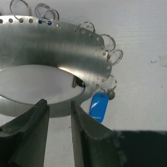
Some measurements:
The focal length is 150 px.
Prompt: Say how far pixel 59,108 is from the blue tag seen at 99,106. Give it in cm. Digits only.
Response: 5.4

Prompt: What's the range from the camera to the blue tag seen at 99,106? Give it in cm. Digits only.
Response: 20.8

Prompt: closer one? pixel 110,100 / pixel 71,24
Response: pixel 71,24

